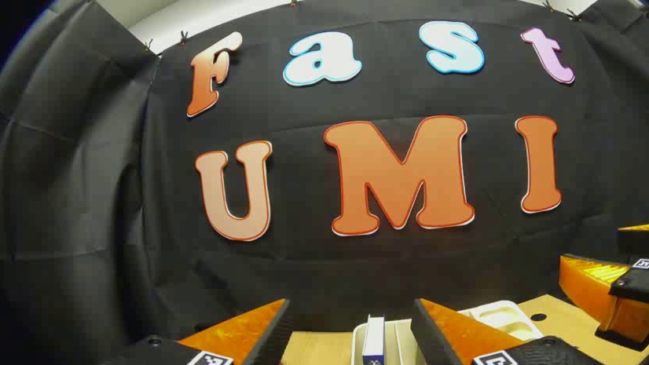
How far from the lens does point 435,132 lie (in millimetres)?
599

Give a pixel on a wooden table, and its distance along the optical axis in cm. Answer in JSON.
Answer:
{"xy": [326, 363], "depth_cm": 52.7}

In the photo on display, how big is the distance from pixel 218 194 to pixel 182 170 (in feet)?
0.667

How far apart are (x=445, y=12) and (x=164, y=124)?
3.765 ft

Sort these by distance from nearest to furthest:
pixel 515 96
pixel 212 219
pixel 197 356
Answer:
pixel 197 356
pixel 515 96
pixel 212 219

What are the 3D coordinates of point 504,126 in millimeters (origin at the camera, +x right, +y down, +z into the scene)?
(501, -185, 561)

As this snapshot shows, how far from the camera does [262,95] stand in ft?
2.360

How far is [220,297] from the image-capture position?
0.785 meters

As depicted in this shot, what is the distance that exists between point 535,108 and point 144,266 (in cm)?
143.6

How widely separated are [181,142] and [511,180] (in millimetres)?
1090

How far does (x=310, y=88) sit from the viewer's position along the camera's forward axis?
685 mm

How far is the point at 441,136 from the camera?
59.6 cm

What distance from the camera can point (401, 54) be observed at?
0.638 m

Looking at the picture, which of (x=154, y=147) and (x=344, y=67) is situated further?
(x=154, y=147)

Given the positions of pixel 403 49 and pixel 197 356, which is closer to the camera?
pixel 197 356

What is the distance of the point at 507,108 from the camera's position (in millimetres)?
559

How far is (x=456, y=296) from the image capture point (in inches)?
23.78

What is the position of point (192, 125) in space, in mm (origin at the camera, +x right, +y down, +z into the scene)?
(-481, -232, 805)
